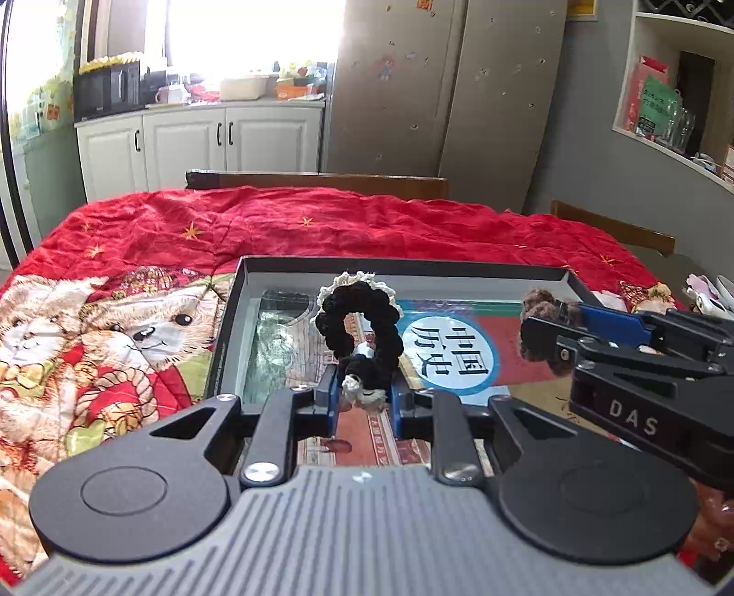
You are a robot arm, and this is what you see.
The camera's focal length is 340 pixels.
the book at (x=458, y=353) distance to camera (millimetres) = 245
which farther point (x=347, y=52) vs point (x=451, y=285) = point (x=347, y=52)
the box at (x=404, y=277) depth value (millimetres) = 284
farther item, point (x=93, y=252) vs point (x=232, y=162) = point (x=232, y=162)
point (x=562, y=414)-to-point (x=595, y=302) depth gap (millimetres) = 67
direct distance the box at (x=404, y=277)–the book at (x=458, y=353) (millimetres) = 79
